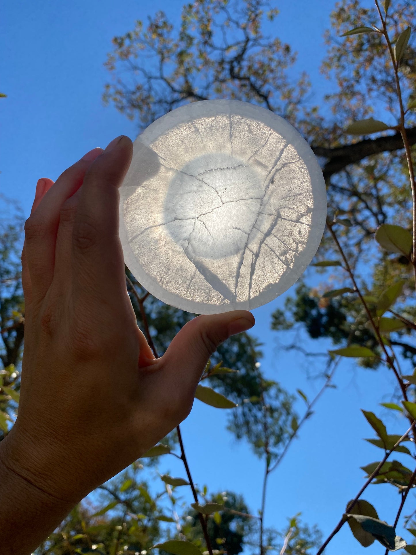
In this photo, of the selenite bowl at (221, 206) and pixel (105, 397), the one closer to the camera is pixel (105, 397).
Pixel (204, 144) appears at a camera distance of 0.22 meters.
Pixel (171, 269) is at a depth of 0.22 meters.
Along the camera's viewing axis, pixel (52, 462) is 0.17 meters out.
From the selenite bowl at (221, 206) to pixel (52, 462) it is 0.13 meters.
